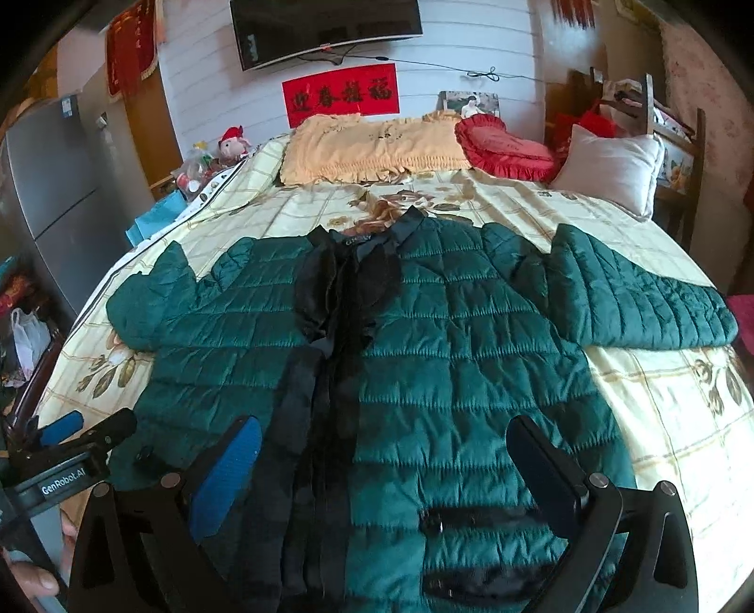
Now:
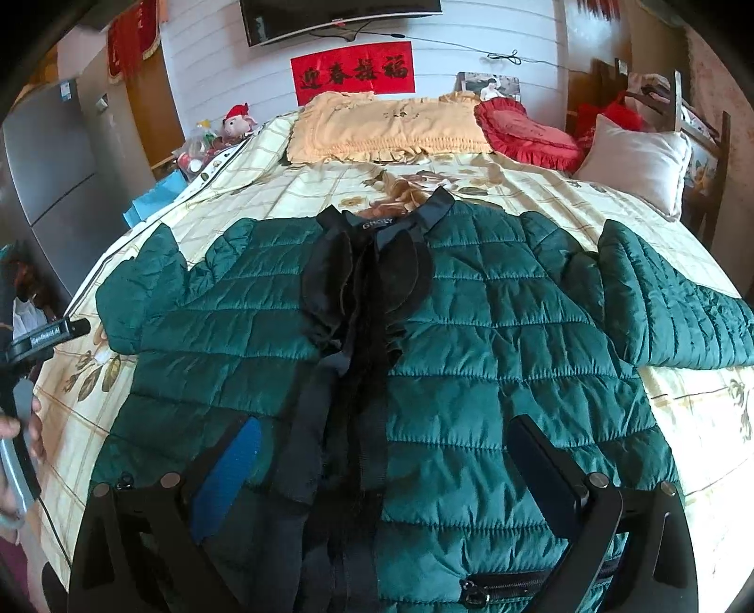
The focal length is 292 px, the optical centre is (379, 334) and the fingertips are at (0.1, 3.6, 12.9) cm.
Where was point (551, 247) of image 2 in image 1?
[504, 251]
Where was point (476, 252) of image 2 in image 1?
[439, 259]
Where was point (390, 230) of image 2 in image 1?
[368, 245]
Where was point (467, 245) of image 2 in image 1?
[432, 254]
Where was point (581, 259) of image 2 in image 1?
[530, 259]
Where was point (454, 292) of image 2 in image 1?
[418, 292]
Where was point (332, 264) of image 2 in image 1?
[320, 272]
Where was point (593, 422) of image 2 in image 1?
[534, 389]
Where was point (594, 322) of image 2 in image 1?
[538, 310]
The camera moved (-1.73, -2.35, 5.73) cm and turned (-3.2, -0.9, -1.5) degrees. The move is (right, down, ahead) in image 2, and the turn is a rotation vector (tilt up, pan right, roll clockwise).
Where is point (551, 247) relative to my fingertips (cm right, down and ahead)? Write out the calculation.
In image 1: (504, 251)
Lens distortion: too large to triangulate
Depth ~ 24.8 cm
Right of the camera ~ 17.3 cm
Down from the camera ~ -8.8 cm
Offset = (right, down, depth) - fingertips = (17.3, -8.8, 24.8) - (0.1, 3.6, 12.9) = (17.2, -12.4, 11.9) cm
Would closing now pinch that exact spot? no
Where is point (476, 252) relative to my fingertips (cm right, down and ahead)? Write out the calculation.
In image 1: (439, 259)
Lens distortion: too large to triangulate
Depth ~ 26.5 cm
Right of the camera ~ 9.4 cm
Down from the camera ~ -8.0 cm
Offset = (right, down, depth) - fingertips = (9.4, -8.0, 26.5) - (0.1, 3.6, 12.9) = (9.3, -11.6, 13.6) cm
Would closing now pinch that exact spot? no
